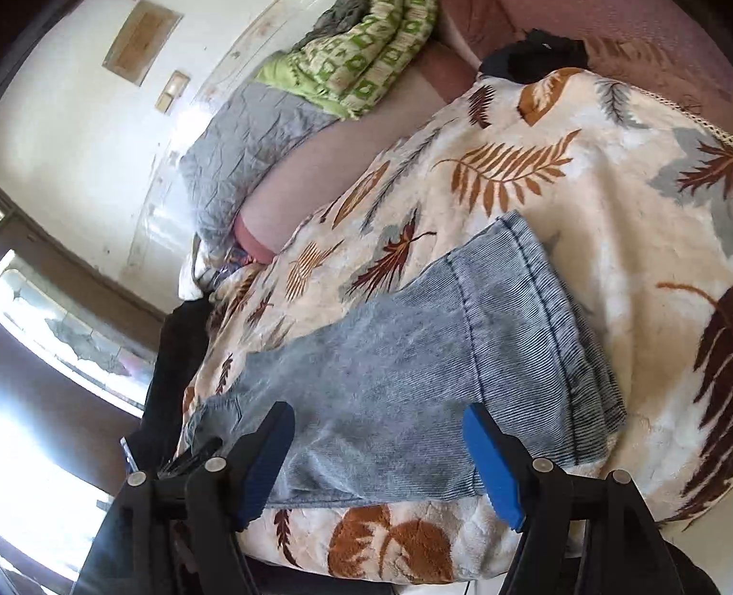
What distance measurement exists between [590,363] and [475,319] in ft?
0.261

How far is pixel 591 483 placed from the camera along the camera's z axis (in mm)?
55

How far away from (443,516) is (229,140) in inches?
35.07

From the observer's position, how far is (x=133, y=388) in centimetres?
101.7

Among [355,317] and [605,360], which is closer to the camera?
[605,360]

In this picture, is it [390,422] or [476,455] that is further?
[390,422]

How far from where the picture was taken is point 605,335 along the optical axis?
10.8 cm

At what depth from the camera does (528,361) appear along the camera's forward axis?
0.437 ft

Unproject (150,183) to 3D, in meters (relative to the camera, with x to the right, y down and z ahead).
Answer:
(-0.901, -0.503, 0.921)

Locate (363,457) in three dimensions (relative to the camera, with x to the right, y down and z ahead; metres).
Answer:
(-0.002, 0.097, 0.161)

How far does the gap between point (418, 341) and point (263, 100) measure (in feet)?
2.398

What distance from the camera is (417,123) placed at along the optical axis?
0.571 metres

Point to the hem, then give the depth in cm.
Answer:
(560, 319), 12.2 cm

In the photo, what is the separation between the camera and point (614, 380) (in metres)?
0.093

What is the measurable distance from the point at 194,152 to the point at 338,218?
67.0 cm

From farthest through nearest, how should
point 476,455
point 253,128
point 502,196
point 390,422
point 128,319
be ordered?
point 128,319, point 253,128, point 502,196, point 390,422, point 476,455

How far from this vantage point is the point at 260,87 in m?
0.606

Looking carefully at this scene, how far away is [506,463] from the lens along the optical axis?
68 mm
